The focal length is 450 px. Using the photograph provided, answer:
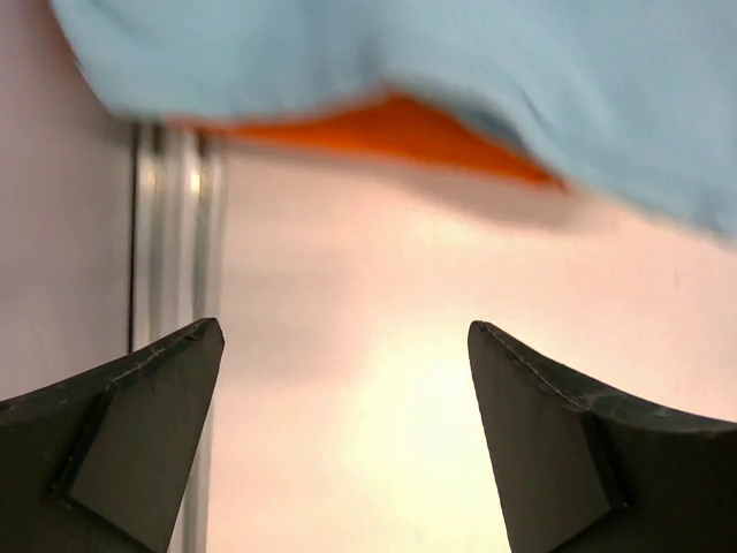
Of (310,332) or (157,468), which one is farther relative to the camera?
(310,332)

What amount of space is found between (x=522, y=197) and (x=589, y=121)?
0.081 metres

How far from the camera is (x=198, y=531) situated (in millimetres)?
316

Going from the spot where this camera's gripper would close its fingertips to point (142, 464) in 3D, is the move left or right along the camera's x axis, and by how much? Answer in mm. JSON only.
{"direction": "left", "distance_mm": 43}

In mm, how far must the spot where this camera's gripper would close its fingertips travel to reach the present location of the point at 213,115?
133

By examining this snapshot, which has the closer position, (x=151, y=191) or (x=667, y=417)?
(x=667, y=417)

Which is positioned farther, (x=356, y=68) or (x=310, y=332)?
(x=310, y=332)

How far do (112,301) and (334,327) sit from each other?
0.137 meters

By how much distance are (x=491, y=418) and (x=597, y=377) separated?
247mm

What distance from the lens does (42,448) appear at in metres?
0.069

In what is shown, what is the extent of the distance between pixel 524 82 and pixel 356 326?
0.174 metres

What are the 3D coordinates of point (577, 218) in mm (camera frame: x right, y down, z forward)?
(149, -43, 308)

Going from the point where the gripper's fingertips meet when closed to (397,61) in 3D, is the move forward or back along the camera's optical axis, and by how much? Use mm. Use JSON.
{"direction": "forward", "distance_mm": 57}

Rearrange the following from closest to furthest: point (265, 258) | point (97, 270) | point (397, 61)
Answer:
point (397, 61) → point (97, 270) → point (265, 258)

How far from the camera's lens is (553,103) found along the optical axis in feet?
0.727

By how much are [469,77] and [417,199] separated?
0.312 ft

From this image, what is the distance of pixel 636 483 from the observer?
59mm

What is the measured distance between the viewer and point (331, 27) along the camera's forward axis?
0.693 ft

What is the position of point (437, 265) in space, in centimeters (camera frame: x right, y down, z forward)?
(5.2, -1.0, 30.3)

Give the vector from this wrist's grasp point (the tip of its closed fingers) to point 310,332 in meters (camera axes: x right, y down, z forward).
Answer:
(-0.028, 0.018, 0.153)

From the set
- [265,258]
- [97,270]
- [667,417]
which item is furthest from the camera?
[265,258]

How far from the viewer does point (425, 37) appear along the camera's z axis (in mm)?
208

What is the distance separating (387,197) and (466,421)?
6.61 inches

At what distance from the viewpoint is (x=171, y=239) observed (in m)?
0.286

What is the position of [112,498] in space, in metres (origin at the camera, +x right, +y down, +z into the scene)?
(-0.049, 0.043, 0.088)

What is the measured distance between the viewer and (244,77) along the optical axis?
0.213 meters

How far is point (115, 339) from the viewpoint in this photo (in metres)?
0.278
